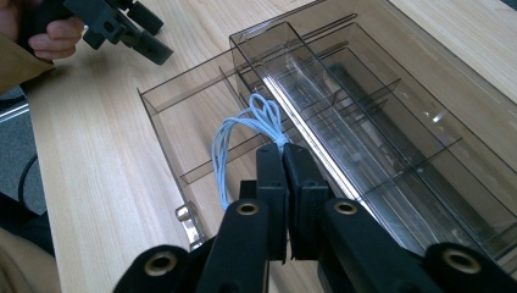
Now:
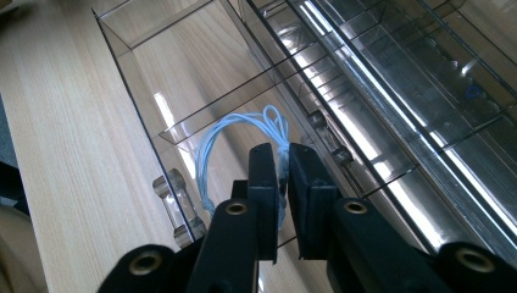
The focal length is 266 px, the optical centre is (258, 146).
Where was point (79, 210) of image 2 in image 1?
[97, 237]
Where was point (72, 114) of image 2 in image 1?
[95, 155]
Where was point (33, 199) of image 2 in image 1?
[56, 227]
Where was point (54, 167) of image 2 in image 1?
[76, 200]
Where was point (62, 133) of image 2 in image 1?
[86, 171]
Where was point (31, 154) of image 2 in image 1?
[57, 188]
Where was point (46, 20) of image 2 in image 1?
[79, 79]
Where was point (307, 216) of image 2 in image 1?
on the gripper
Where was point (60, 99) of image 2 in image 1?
[85, 143]
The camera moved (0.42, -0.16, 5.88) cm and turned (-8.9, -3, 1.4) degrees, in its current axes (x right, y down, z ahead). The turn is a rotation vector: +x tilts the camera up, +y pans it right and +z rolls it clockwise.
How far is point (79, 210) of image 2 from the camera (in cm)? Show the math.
Match in image 1: (97, 237)
Lens distortion: small
Without the rotation = (97, 237) rotated by (8.9, 3, -1.4) degrees = (123, 194)
Parallax in x = 123 - 79 = 44 px
Pixels from centre = 123 - 258 = -135 px
Depth = (focal length * move right - pixels from centre * move ahead) / parallax = (266 * 0.42 - (-135) * 5.88) / 44 = (111.72 - (-793.8)) / 44 = 905.52 / 44 = 20.6 cm
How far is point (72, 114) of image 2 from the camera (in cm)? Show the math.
Match in image 1: (95, 155)
Lens distortion: small
Without the rotation = (95, 155) rotated by (8.9, 3, -1.4) degrees = (113, 118)
Parallax in x = 113 - 72 = 41 px
Pixels from centre = 113 - 258 = -145 px
Depth = (focal length * move right - pixels from centre * move ahead) / parallax = (266 * 0.42 - (-145) * 5.88) / 41 = (111.72 - (-852.6)) / 41 = 964.32 / 41 = 23.5 cm
